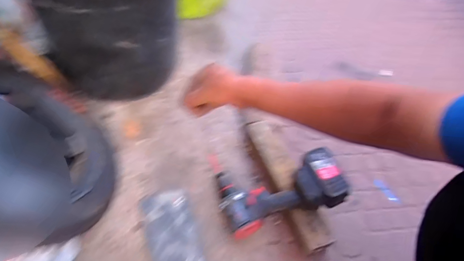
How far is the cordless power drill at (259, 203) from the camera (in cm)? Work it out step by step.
Endpoints: (220, 208), (339, 167)
Physical size ≈ 25.3 cm
Apparent size = √((339 − 220)² + (208 − 167)²) = 126 px
Focal length ≈ 320 px
Depth = focal length × physical size ÷ apparent size = 320 × 25.3 ÷ 126 = 64.3 cm
